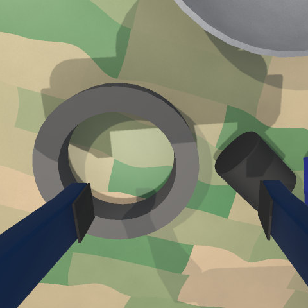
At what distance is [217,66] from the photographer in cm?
21.0

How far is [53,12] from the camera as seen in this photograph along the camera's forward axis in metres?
0.20

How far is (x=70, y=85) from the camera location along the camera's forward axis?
21.4cm

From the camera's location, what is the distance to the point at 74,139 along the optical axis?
22.6 centimetres

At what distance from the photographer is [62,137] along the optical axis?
0.658 feet

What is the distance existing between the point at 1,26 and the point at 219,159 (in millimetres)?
164

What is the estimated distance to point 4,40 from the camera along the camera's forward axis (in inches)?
8.11

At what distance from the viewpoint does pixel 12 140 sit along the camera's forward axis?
22.6cm

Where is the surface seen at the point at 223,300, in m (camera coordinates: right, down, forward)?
(0.063, 0.132, 0.272)

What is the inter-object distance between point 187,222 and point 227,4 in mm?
161

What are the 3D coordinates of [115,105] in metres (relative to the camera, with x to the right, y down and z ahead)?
(-0.023, -0.030, 0.194)

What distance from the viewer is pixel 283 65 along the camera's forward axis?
0.687 feet

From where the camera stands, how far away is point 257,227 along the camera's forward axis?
250 mm

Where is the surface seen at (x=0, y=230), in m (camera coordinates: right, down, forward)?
(-0.114, 0.057, 0.247)
